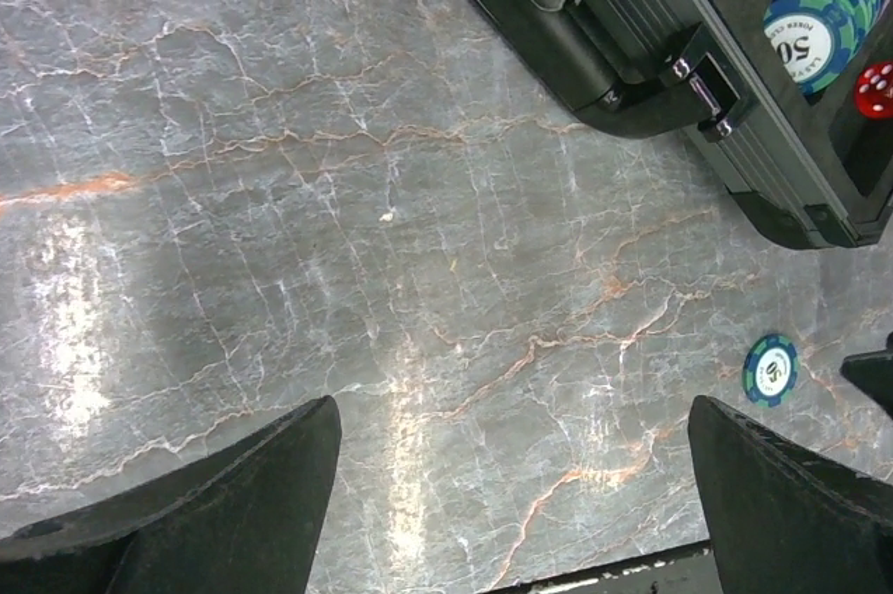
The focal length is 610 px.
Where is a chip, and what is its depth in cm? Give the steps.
Position in the image: (770, 364)
Endpoints: (759, 404), (782, 335)
Span in pixels = sqrt((782 - 759)^2 + (404 - 335)^2) = 73 px
Actual span: about 3.9 cm
Depth = focal length * actual span / span in pixels = 610 * 3.9 / 73 = 32.6 cm
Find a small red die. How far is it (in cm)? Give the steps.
Position in the image: (885, 84)
Endpoints: (884, 62), (884, 118)
Span in pixels = 118 - 62 = 56 px
Actual span: about 2.4 cm
Depth = focal length * actual span / span in pixels = 610 * 2.4 / 56 = 26.1 cm
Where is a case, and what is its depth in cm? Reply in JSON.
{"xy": [658, 66], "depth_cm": 21.0}
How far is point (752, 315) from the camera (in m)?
0.317
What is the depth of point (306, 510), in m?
0.125
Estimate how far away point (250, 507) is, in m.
0.099
